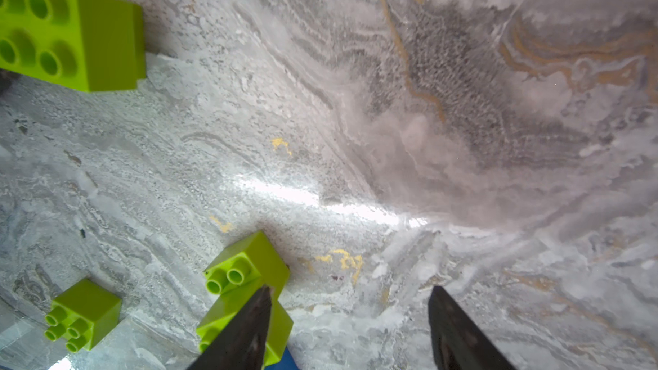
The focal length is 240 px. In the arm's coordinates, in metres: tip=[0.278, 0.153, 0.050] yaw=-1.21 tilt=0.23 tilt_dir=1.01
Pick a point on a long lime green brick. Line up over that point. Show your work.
Long lime green brick: at (83, 315)
Spot straight below the gripper: (357, 240)
Offset right in the picture ≈ -0.183 m
Offset up in the picture ≈ -0.062 m
Picture right, in the arm's axes = (cos(yaw), sin(yaw)) = (cos(-1.21), sin(-1.21)) = (0.353, -0.936)
Picture up, in the arm's axes = (-sin(yaw), cos(yaw)) = (0.936, 0.353)
Move = offset right × picture right + offset up × picture up = -0.183 × (0.353, -0.936) + (-0.062) × (0.936, 0.353) = (-0.123, 0.149) m
Target = tip + move = (0.278, 0.153) + (-0.123, 0.149) = (0.155, 0.302) m
Length of the move = √((-0.123)² + 0.149²) = 0.193 m
Lined up already (within 0.02 m)? 0.193 ≥ 0.02, so no
